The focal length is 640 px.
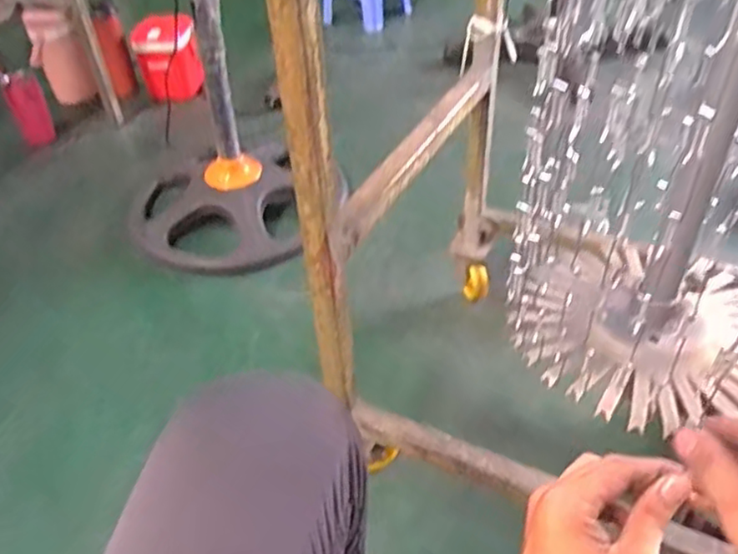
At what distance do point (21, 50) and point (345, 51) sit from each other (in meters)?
0.921

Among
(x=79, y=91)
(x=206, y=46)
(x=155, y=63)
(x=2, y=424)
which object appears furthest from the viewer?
(x=79, y=91)

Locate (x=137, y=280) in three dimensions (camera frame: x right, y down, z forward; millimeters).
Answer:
(-431, 6, 1171)

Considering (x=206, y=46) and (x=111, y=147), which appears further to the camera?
(x=111, y=147)

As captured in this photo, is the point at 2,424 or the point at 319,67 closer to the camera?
the point at 319,67

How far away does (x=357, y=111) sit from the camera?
158.7 centimetres

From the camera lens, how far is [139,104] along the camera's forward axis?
184.4 centimetres

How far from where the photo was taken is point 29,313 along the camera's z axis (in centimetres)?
113.1

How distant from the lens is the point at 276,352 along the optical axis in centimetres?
114.3

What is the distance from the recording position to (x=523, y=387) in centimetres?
104.3

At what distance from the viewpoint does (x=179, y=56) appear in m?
1.722

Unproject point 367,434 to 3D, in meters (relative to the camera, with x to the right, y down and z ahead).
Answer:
(-0.003, 0.194, 0.784)

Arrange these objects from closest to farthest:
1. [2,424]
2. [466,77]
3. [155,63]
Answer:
[466,77] < [2,424] < [155,63]

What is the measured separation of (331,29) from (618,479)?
6.536ft

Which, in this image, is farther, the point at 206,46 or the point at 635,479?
the point at 206,46

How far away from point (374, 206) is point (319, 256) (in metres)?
0.098

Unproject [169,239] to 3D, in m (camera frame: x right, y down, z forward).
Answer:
(-0.418, -0.078, 1.319)

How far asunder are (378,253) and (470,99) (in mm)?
431

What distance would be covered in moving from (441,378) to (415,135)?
469mm

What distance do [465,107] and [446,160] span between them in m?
0.373

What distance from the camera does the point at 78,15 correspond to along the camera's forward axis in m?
1.462

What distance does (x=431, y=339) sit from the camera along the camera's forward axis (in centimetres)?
113.5

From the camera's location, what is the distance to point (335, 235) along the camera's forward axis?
62.4 centimetres
